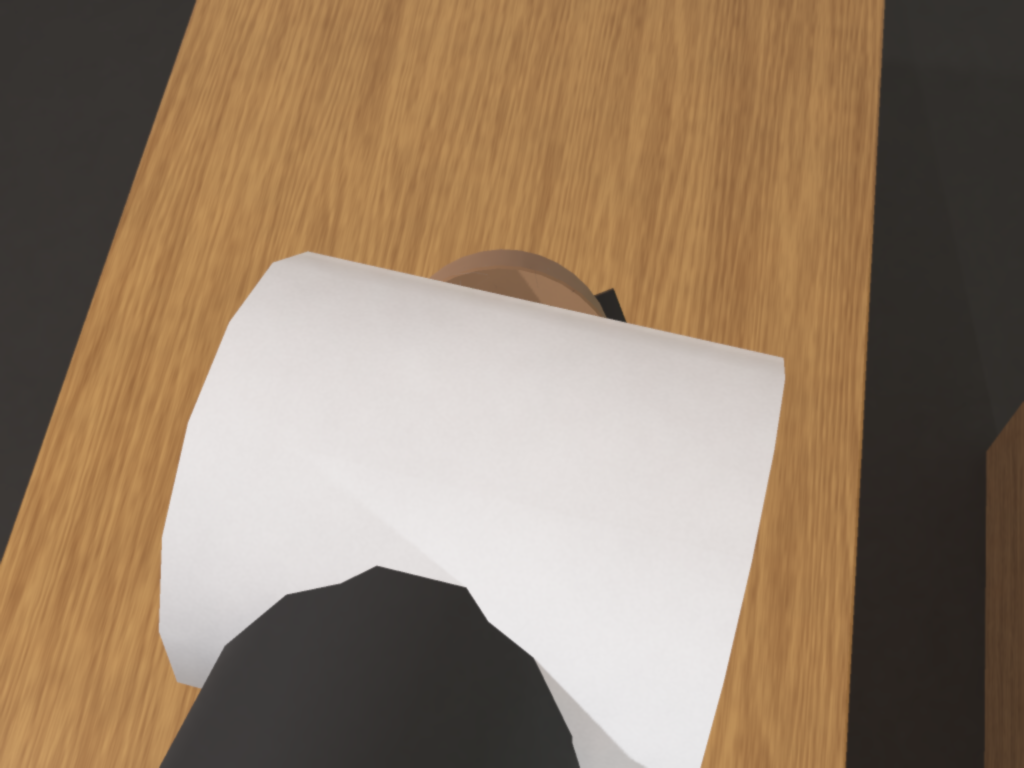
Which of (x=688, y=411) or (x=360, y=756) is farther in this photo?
(x=688, y=411)

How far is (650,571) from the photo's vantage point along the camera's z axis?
0.759 ft

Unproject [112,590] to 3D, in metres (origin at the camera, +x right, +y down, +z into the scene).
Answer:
(-0.257, 0.133, 0.862)

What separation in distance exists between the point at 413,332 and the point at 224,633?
0.066 m

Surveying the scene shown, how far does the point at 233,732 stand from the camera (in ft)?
0.744

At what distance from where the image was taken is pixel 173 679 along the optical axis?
835 mm

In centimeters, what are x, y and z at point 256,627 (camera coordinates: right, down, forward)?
(-4.7, 4.4, 24.4)

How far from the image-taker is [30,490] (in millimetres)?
894

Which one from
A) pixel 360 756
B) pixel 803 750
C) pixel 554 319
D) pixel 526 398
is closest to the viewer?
pixel 360 756

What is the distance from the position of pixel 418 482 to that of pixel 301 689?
1.60 inches

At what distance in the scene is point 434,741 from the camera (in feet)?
0.732

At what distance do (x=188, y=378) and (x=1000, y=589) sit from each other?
113.2cm

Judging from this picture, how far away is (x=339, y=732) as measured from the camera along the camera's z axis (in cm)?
22.1

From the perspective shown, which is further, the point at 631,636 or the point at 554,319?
the point at 554,319

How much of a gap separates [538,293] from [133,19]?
1945 millimetres

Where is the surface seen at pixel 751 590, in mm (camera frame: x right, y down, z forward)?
(153, 132, 853)

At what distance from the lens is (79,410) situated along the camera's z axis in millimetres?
920

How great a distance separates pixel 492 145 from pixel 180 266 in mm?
248

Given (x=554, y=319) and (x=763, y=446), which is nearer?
(x=763, y=446)

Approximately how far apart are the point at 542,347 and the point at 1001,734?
1496 mm

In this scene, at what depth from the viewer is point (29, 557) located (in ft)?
2.865

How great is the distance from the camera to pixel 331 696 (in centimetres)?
22.5

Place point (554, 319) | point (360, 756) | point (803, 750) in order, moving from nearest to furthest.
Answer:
point (360, 756), point (554, 319), point (803, 750)
